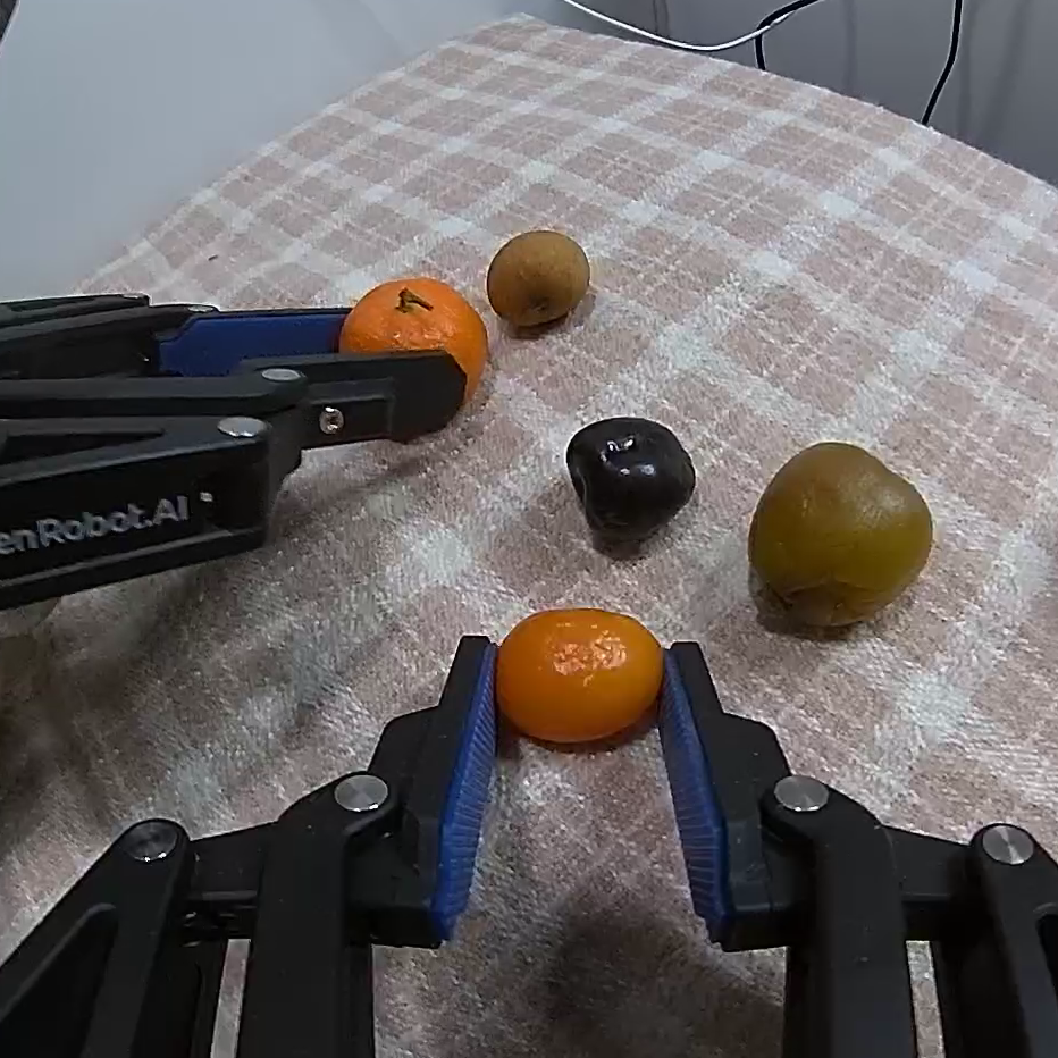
**Question:** Is `depth(the large orange near (417, 312)) - depth(the smaller mandarin near (574, 671))` positive or negative?
**Answer:** positive

**Question:** If they were exactly equal in size, which would fill more of the frame: the smaller mandarin near (574, 671) or the large orange near (417, 312)?
**Answer:** the smaller mandarin

**Question:** Suppose something hits the large orange near (417, 312) on the side opposite the dark fruit near (631, 471). Does the large orange near (417, 312) move left or right in the image?
**Answer:** right

**Question:** If the dark fruit near (631, 471) slid into the large orange near (417, 312), which way would the large orange near (417, 312) get knocked from the camera's view, right or left?
**Answer:** left

